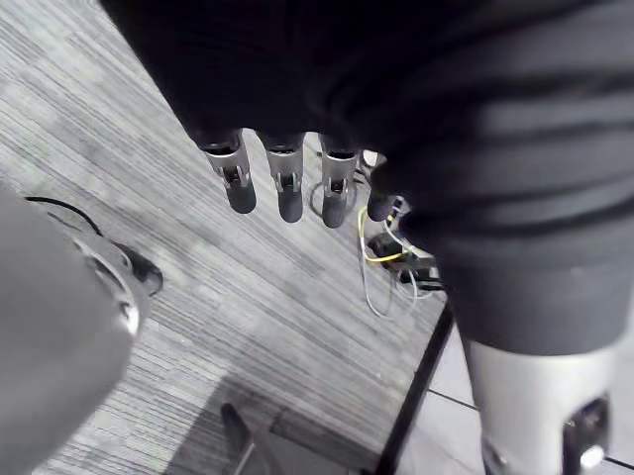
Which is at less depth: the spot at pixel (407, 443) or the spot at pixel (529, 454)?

The spot at pixel (529, 454)

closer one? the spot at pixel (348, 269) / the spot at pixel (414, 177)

The spot at pixel (414, 177)

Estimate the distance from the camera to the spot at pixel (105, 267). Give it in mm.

201 millimeters

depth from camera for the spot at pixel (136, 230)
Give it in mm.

566 millimeters

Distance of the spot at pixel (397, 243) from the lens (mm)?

786 millimeters

